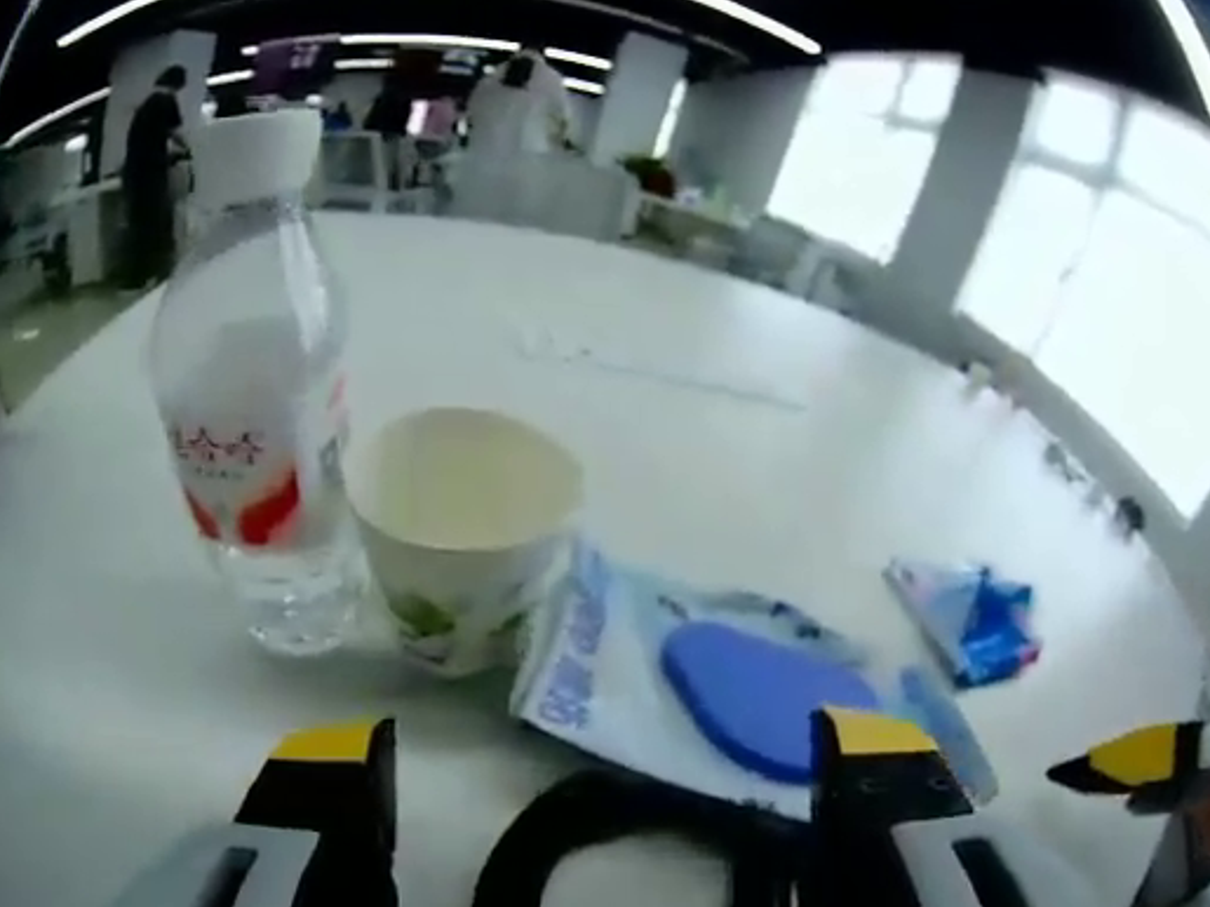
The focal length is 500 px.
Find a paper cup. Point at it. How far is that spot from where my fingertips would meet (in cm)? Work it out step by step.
Where the fingertips would meet: pixel (580, 700), depth ≈ 12.4 cm
Paper cup: pixel (464, 494), depth ≈ 16.7 cm
Forward = object depth − fingertip depth = 16.7 − 12.4 = 4.3 cm
Right of the fingertips ≈ -4.0 cm
Down from the fingertips ≈ -5.5 cm
Straight-line distance = √(forward² + right² + down²) = √(4.3² + (-4.0)² + (-5.5)²) = 8.0 cm
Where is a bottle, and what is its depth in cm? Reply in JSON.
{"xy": [250, 327], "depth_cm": 8.9}
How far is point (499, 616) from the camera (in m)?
0.152
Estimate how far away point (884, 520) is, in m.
0.354
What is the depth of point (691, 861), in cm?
14.1
